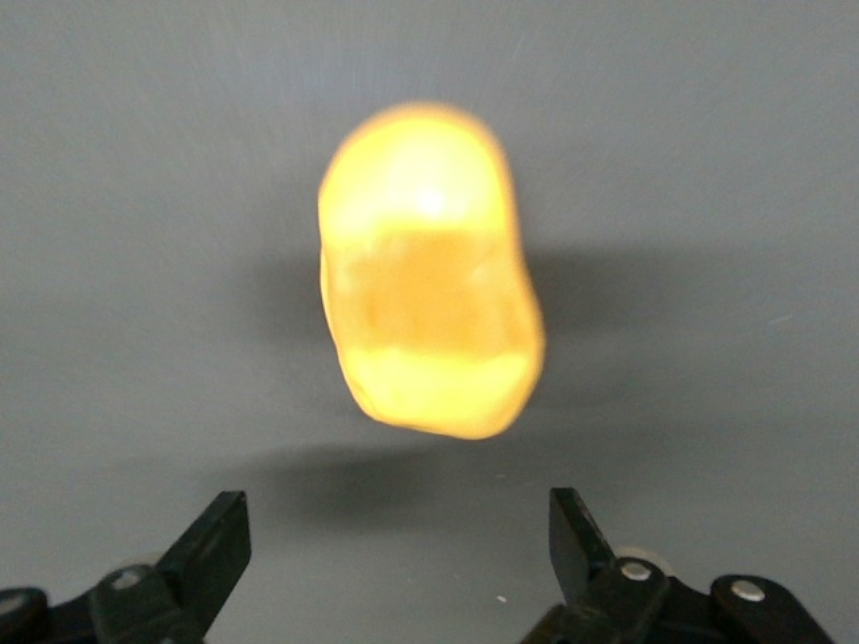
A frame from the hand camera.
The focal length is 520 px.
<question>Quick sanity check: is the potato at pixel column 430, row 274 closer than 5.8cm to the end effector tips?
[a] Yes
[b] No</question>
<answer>b</answer>
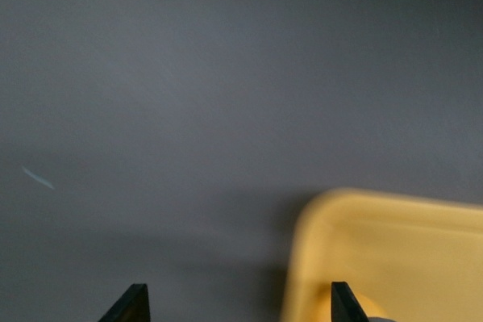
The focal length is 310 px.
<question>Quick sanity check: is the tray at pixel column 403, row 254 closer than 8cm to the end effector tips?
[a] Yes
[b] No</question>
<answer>b</answer>
